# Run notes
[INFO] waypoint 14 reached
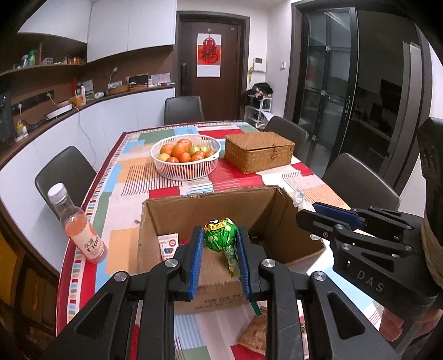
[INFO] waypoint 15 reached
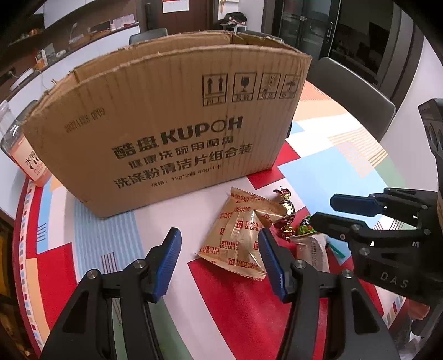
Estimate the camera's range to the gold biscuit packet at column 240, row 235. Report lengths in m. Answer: About 0.140 m.
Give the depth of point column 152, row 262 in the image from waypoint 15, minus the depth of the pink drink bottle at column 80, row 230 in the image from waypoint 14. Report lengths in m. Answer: -0.162 m.
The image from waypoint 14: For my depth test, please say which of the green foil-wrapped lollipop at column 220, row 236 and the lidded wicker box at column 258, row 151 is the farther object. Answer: The lidded wicker box.
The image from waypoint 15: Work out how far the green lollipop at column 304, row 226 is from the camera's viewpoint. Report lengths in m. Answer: About 0.158 m.
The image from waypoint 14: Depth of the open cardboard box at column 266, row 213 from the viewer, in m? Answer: About 0.324 m.
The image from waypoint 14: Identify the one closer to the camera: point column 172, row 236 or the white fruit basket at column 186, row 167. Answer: Point column 172, row 236.
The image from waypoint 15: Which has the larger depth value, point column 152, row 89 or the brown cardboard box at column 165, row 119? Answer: The brown cardboard box at column 165, row 119.
